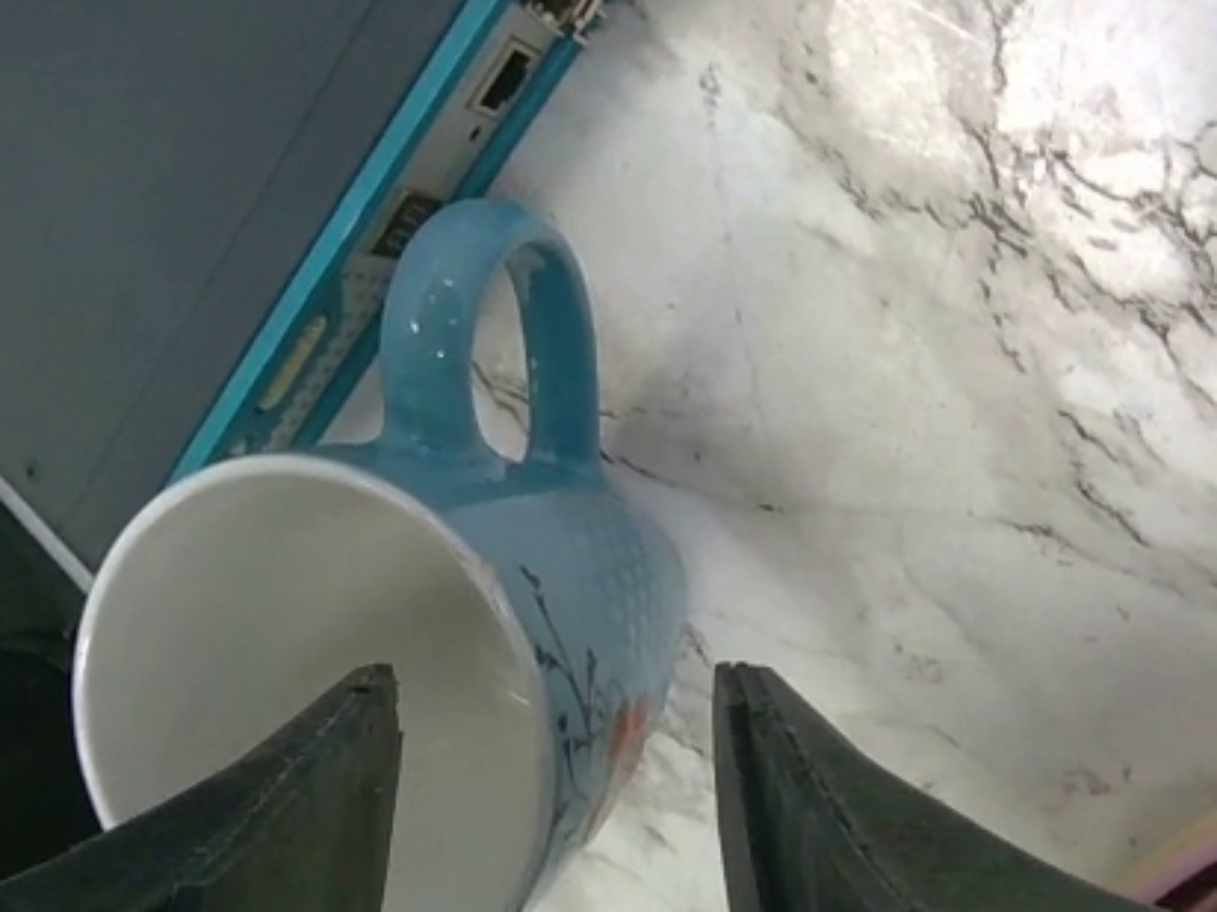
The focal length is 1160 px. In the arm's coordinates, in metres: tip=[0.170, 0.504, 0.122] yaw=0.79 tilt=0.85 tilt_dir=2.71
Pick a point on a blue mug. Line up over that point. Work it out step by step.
Blue mug: pixel (500, 579)
Where the gripper would land: (573, 687)
Gap right in the image: about -0.009 m
Gap up in the image: about 0.015 m
Image right, in the arm's axes = (cos(yaw), sin(yaw)) = (cos(0.79), sin(0.79)) = (0.704, 0.710)
Image up, in the arm's axes = (-sin(yaw), cos(yaw)) = (-0.710, 0.704)
Move = gap right * image right + gap up * image up = -0.009 * (0.704, 0.710) + 0.015 * (-0.710, 0.704) = (-0.017, 0.004) m
Target = tip + move = (0.170, 0.504) + (-0.017, 0.004) = (0.153, 0.508) m
Length of the move = sqrt((-0.017)^2 + 0.004^2) = 0.017 m
Already lined up (within 0.02 m)? 0.017 < 0.02, so yes
